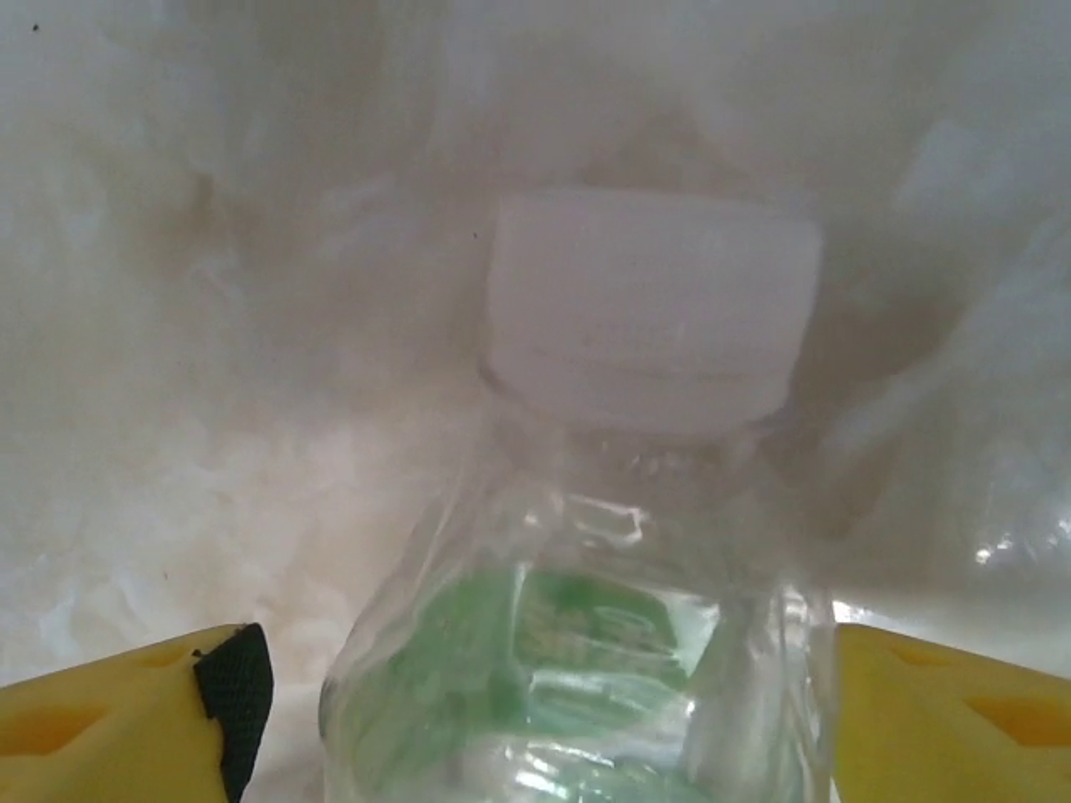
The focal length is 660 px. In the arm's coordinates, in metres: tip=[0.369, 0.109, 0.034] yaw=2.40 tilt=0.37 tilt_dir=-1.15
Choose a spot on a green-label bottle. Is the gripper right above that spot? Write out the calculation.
Green-label bottle: at (569, 686)
Spot straight below the gripper: (569, 601)
Offset right in the image ≈ 0.001 m
Offset up in the image ≈ -0.014 m
Image right, in the arm's axes = (cos(yaw), sin(yaw)) = (cos(2.40), sin(2.40)) = (-0.737, 0.675)
Image up, in the arm's axes = (-sin(yaw), cos(yaw)) = (-0.675, -0.737)
Move = offset right × image right + offset up × image up = 0.001 × (-0.737, 0.675) + (-0.014) × (-0.675, -0.737) = (0.009, 0.011) m
Goal = tip + move = (0.369, 0.109) + (0.009, 0.011) = (0.378, 0.120) m
Length of the move = √(0.009² + 0.011²) = 0.014 m
Lined up (within 0.02 m)? 0.014 < 0.02, so yes
